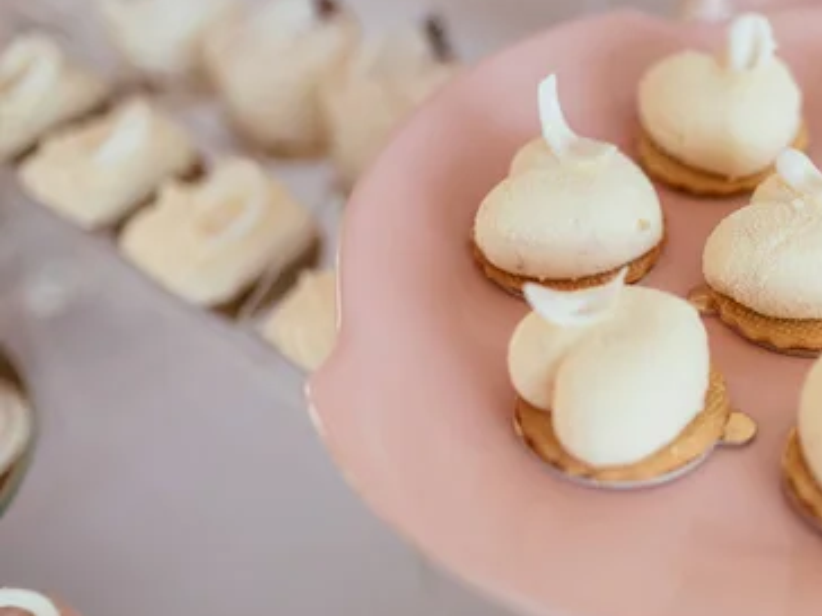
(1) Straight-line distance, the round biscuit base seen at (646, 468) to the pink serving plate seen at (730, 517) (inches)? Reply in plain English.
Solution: Going straight from the round biscuit base seen at (646, 468) to the pink serving plate seen at (730, 517) covers 1.1 in.
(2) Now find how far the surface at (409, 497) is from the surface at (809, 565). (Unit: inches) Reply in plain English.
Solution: The segment joining the surface at (809, 565) and the surface at (409, 497) has a length of 4.5 in.
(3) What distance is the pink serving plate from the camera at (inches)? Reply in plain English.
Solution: The pink serving plate sits 22.0 in from the camera.
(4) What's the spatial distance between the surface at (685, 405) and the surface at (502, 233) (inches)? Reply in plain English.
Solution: The surface at (685, 405) and the surface at (502, 233) sit about 3.6 in from each other.
